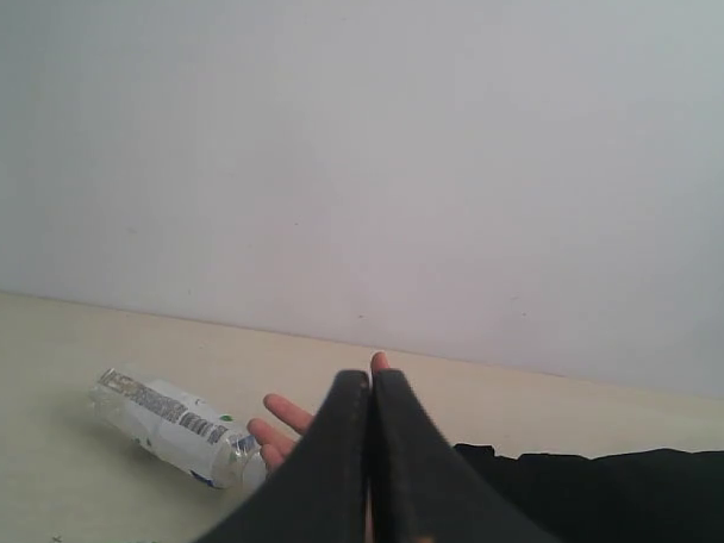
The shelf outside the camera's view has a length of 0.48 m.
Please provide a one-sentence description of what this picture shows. A labelled bottle lies on its side on a pale surface in front of a plain wall, beside an open hand and a dark sleeve that are partly hidden by a dark gripper.
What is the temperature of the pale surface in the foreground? Its temperature cannot be determined from the photograph.
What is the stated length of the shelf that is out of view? 0.48 m
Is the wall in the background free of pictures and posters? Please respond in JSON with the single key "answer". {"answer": "yes"}
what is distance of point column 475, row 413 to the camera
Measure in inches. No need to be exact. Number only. 27
